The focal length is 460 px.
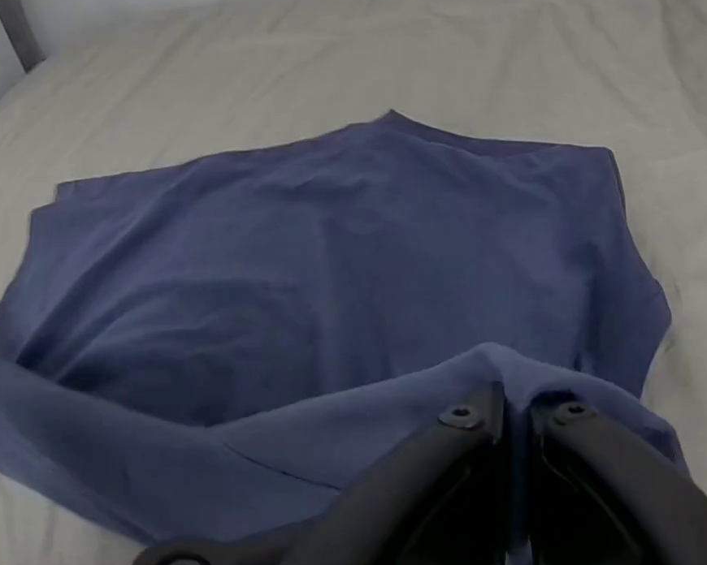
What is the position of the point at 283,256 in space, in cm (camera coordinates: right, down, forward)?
(-5.6, -1.9, 37.1)

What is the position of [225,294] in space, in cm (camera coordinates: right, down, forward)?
(-10.2, 1.2, 36.7)

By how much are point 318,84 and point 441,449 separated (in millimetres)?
518

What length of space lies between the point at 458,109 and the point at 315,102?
17.4 centimetres

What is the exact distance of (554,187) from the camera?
304mm

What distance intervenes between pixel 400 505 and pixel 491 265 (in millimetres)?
251

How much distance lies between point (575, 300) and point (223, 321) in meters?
0.251

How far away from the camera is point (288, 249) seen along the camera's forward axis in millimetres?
373

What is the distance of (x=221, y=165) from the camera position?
1.516 feet

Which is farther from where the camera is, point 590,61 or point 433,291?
point 590,61

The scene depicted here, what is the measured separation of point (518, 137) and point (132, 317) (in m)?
0.369

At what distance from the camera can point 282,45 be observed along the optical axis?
0.638 meters

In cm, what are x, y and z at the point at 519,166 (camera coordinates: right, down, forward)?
(12.6, -8.8, 32.9)

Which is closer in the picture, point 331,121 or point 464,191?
point 464,191

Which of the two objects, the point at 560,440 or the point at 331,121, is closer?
the point at 560,440

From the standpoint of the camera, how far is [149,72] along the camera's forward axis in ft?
2.465

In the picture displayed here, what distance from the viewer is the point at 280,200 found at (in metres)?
0.409

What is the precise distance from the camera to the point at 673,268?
0.247m

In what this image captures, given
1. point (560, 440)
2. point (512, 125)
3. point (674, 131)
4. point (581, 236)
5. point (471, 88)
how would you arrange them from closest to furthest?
point (560, 440) < point (581, 236) < point (674, 131) < point (512, 125) < point (471, 88)

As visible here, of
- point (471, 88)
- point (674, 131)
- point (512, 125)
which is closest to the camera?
point (674, 131)

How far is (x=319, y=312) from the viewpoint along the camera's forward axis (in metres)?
0.329

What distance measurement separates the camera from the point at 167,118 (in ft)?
1.947

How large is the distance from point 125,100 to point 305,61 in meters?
0.345
